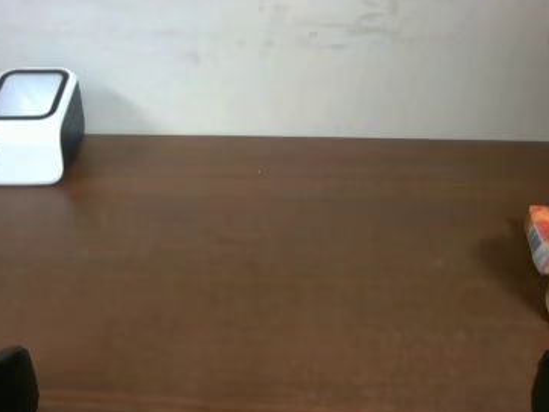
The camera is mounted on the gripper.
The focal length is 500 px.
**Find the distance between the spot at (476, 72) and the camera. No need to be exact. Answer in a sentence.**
That's 59 centimeters.

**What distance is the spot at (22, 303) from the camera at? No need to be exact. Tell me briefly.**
Estimated at 37 centimeters.

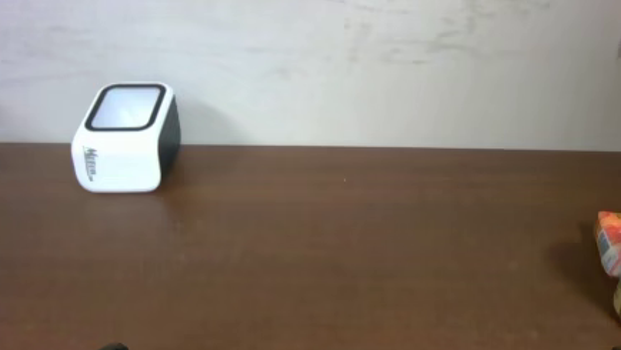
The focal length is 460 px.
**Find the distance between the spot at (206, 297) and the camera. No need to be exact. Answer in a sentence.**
That's 38 centimeters.

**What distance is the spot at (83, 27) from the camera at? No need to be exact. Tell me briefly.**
Estimated at 61 centimeters.

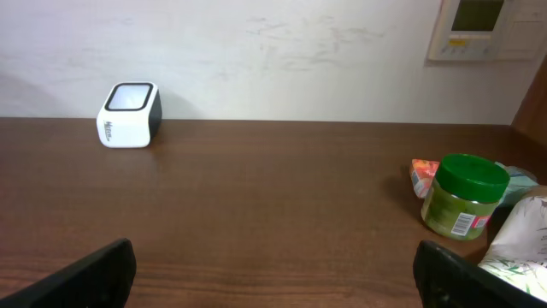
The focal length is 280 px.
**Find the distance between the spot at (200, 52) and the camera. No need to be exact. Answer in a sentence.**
That's 57 centimeters.

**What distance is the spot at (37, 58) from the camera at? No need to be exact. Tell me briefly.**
Estimated at 57 centimeters.

